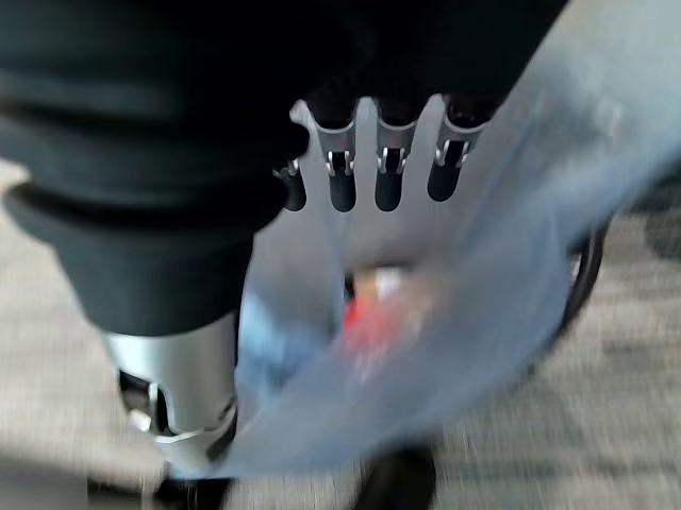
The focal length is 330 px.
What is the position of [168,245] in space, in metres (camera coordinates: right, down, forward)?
(-0.045, -0.007, 0.097)

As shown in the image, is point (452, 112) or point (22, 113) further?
point (452, 112)

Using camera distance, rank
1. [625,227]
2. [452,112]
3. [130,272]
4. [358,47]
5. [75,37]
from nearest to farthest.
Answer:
[75,37]
[358,47]
[130,272]
[452,112]
[625,227]

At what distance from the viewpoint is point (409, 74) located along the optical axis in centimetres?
7.6

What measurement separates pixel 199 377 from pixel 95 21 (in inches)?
3.81

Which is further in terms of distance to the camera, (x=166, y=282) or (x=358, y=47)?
(x=166, y=282)

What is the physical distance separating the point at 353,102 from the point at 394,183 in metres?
0.110

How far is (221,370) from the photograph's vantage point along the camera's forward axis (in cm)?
11.7

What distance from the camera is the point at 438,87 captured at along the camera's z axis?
82 millimetres

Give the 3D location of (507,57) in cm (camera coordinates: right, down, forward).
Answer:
(5.2, -6.1, 9.6)

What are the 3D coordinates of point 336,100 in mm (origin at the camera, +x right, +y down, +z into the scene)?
(4, -51, 101)

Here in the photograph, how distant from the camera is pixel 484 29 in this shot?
2.91 inches

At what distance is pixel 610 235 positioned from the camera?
13.53 inches

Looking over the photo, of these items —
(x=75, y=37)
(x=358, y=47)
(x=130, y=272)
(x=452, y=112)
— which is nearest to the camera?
(x=75, y=37)

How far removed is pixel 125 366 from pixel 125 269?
0.042 m

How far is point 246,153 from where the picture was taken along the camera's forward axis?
63 mm

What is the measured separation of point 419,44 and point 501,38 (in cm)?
3.9

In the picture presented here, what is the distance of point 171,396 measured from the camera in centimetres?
11.1

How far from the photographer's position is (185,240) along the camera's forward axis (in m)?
0.097

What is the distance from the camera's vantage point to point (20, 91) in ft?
0.161

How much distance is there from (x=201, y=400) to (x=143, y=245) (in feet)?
0.228

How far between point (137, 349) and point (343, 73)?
0.092m

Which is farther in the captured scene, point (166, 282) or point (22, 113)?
point (166, 282)
